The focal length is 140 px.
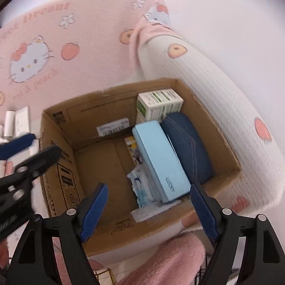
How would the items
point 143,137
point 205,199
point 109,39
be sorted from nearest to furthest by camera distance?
1. point 205,199
2. point 143,137
3. point 109,39

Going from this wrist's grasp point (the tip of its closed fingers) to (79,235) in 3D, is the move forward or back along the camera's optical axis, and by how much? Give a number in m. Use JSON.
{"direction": "back", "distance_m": 0.071}

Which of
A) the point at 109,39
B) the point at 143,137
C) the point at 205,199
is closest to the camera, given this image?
the point at 205,199

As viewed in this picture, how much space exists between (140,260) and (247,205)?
0.29 m

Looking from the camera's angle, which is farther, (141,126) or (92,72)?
(92,72)

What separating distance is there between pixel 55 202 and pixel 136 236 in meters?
0.11

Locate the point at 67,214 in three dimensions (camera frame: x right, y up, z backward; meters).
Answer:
(-0.048, -0.045, -0.068)

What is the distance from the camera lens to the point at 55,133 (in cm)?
21.6

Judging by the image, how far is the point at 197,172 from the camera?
220 millimetres

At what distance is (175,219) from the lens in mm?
141

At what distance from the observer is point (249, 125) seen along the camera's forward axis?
172 mm

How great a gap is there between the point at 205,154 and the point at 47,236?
253mm

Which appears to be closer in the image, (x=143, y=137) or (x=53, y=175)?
(x=53, y=175)

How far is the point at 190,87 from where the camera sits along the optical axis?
249mm

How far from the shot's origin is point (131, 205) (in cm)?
29.4

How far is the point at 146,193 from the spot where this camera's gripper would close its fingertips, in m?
0.15

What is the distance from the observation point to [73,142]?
0.981 ft

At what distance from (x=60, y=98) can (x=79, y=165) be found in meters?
0.29

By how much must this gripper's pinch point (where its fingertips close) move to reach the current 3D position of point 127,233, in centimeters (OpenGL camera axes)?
(-2.6, -7.5, -1.8)

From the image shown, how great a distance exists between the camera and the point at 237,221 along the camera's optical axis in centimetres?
5.6

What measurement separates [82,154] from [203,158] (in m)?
0.29

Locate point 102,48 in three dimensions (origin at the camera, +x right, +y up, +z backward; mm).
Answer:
(-137, 324, -368)

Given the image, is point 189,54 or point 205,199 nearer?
point 205,199

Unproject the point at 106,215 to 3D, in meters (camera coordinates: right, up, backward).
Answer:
(-0.087, -0.171, -0.279)

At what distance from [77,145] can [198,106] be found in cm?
29.2

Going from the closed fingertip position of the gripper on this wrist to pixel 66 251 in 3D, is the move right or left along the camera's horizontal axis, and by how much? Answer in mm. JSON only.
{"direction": "left", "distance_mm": 43}

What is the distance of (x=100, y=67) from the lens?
425 mm
